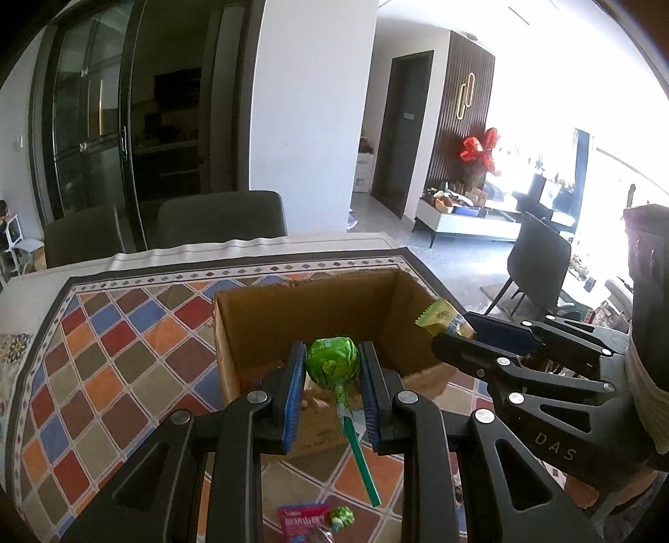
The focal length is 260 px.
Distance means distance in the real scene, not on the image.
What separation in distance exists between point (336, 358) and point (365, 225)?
2.659 metres

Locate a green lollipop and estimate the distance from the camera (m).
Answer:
(333, 364), 0.115 m

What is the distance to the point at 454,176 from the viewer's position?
2364 millimetres

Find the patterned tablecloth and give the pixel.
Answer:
[96,368]

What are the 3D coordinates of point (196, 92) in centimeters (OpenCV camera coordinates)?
(-170.1, -242.0, 223.7)

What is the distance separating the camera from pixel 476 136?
209.5 centimetres

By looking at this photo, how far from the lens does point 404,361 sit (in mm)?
344

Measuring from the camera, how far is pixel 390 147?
10.348ft

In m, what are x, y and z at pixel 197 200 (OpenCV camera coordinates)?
(-0.364, -0.229, 0.605)

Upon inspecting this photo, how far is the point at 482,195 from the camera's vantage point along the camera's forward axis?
2298mm

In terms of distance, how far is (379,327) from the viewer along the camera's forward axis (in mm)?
381

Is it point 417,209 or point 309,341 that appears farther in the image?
point 417,209

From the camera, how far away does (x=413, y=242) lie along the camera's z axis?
2468mm

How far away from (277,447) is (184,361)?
0.347 meters

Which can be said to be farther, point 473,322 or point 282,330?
point 282,330

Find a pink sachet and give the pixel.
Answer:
(303,517)

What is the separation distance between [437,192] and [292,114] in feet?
5.484

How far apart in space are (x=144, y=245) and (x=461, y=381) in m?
1.737

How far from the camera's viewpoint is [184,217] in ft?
1.967

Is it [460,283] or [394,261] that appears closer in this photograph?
[394,261]
